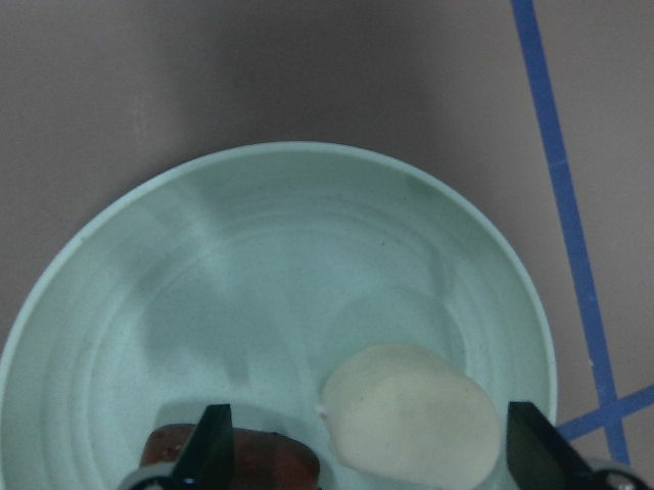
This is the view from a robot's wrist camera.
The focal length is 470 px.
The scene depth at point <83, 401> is 7 in.
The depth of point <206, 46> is 7 in.
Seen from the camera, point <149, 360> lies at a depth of 7 in.
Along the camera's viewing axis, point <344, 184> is 7 in out.
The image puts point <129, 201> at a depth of 6 in.
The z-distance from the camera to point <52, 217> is 7 in.
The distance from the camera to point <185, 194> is 6 in.
